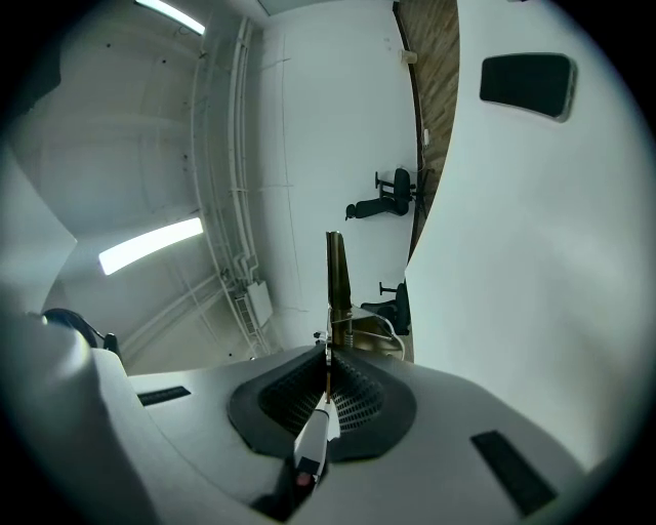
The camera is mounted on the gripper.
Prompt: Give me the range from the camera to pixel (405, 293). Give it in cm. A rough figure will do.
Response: 159 centimeters

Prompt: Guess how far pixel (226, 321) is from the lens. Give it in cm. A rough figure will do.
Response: 265 centimeters

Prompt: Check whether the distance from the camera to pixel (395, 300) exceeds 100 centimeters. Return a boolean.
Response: true

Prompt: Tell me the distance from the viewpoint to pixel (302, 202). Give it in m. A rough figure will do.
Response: 2.39 meters

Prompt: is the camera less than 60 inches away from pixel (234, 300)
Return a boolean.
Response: false

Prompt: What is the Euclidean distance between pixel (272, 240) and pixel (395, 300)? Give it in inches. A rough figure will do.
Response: 92 inches

